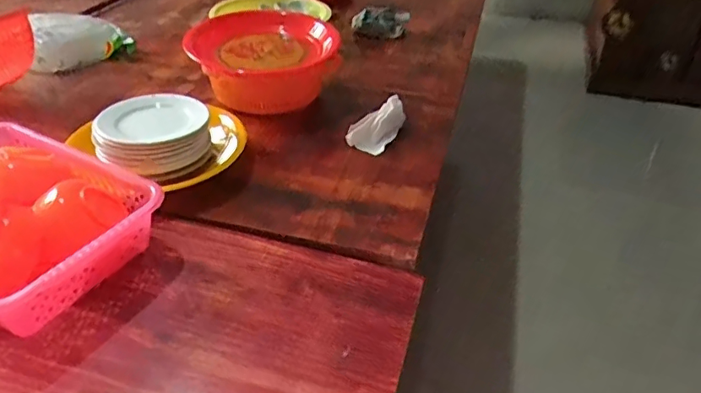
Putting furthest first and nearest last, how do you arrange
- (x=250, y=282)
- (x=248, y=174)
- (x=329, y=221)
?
(x=248, y=174) > (x=329, y=221) > (x=250, y=282)

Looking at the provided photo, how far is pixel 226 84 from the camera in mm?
874

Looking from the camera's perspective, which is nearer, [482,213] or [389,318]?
[389,318]

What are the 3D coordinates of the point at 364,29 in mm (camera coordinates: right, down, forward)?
(32, -384, 1240)

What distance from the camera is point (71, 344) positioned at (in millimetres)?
524

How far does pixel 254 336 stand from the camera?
0.541m

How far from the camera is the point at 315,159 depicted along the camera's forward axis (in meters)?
0.772

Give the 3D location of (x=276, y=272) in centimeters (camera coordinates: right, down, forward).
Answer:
(-8.3, 8.6, 60.8)

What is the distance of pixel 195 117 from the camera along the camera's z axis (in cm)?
74.4

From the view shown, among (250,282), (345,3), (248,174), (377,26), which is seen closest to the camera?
(250,282)

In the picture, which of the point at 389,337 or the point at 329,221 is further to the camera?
the point at 329,221

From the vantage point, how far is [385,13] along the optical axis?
3.933ft

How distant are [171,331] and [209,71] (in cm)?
47.8

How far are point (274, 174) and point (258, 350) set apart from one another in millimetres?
298

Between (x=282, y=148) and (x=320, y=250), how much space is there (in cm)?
21.9

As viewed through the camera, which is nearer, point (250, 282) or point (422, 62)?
point (250, 282)

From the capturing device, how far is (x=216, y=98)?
917 millimetres

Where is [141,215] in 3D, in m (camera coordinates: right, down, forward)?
(-0.230, 0.021, 0.592)

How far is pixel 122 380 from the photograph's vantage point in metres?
0.495

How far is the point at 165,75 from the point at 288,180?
1.382 ft

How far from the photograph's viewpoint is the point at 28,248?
0.540m

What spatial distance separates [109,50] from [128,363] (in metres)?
0.796

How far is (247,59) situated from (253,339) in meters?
0.531
